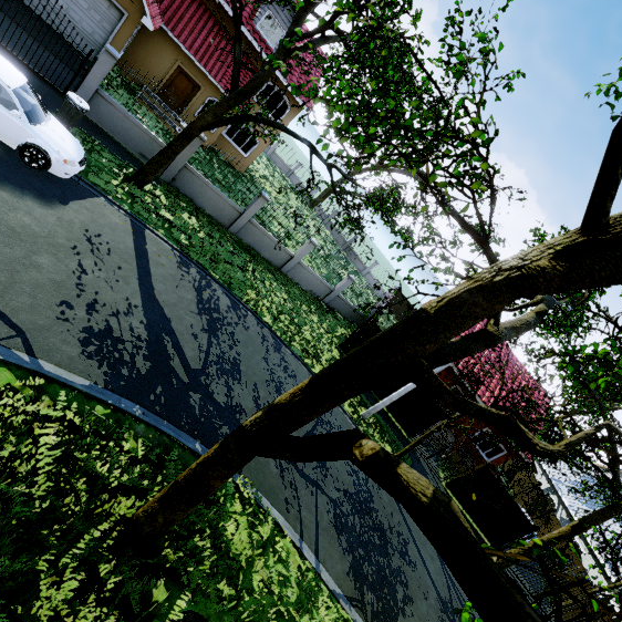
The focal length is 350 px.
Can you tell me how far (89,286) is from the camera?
8.32 m

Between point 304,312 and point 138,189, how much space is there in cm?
942

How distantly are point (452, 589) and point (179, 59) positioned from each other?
27341 mm

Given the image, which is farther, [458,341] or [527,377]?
[527,377]

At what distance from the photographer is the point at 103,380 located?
7.08 meters

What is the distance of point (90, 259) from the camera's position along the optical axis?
8896 mm

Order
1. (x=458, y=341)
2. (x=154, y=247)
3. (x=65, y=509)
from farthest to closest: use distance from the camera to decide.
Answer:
(x=154, y=247) > (x=65, y=509) > (x=458, y=341)

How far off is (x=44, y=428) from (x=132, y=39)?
63.4 feet

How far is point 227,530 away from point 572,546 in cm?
589

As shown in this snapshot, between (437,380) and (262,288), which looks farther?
(262,288)

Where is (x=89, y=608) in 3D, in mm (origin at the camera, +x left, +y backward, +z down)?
(2957, -4594, 3958)

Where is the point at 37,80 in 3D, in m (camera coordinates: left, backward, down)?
(9.28, -12.13, -7.80)

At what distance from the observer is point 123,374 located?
24.7ft

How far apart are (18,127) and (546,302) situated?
1217 centimetres

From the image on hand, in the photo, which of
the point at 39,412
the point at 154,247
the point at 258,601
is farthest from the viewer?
the point at 154,247

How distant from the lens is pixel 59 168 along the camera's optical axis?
955cm

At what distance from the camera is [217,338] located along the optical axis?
11.1 metres

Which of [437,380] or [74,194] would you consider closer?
[437,380]

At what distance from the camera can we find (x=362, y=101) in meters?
4.55

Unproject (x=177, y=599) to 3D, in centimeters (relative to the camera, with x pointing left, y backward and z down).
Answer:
(215, -557, 465)

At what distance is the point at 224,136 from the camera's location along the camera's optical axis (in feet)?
79.2

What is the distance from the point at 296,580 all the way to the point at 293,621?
0.74 metres

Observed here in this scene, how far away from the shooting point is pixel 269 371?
12.3 meters
